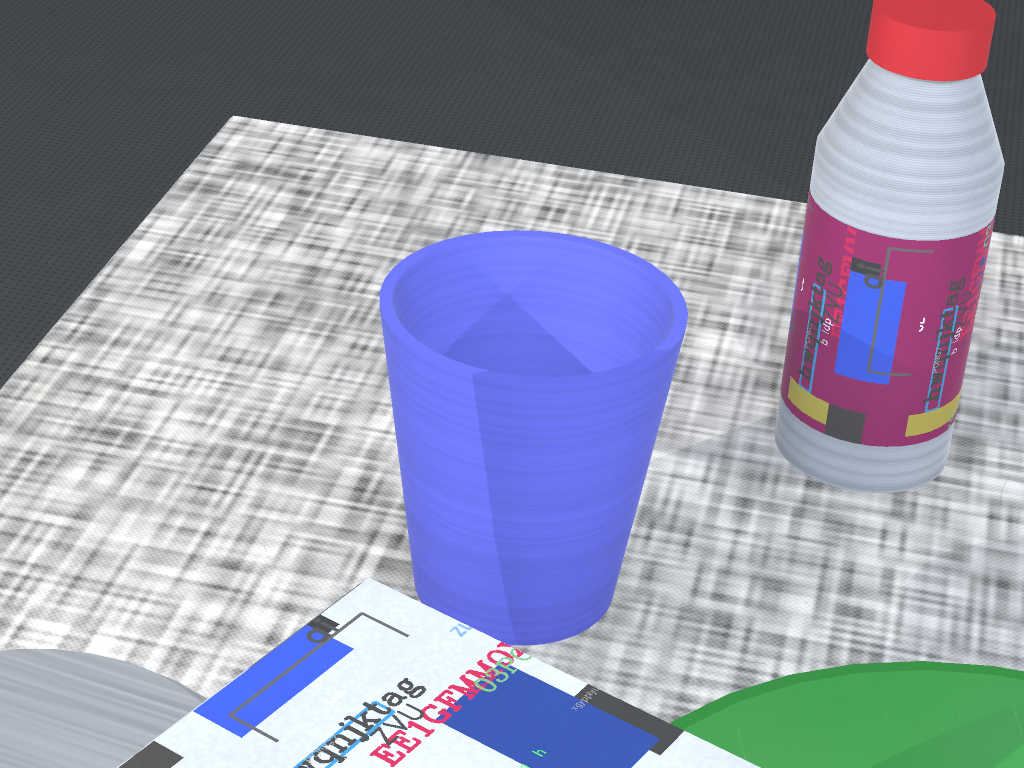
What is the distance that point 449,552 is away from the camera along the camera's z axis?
498mm

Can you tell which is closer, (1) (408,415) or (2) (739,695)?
(2) (739,695)

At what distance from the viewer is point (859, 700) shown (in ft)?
1.477

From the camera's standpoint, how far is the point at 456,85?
2584mm

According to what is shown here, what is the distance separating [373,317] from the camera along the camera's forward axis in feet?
2.095

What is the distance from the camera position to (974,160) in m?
0.529

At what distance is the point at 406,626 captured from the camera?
0.264m

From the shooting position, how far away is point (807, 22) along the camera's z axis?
2.820 metres

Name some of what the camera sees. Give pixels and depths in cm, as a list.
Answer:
- cup (525, 447): 47.0 cm

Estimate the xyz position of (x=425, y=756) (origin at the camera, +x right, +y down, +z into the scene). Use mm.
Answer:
(-10, 43, 244)

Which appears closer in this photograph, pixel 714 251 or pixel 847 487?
pixel 847 487

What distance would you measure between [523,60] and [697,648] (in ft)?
7.210

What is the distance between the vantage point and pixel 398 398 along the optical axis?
19.15 inches

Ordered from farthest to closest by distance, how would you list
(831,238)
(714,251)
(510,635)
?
(714,251), (831,238), (510,635)

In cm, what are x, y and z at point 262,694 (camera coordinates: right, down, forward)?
(-2.9, 3.7, 25.2)

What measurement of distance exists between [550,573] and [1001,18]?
8.265ft

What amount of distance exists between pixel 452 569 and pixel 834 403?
0.123 metres

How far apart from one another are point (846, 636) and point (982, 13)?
0.513ft
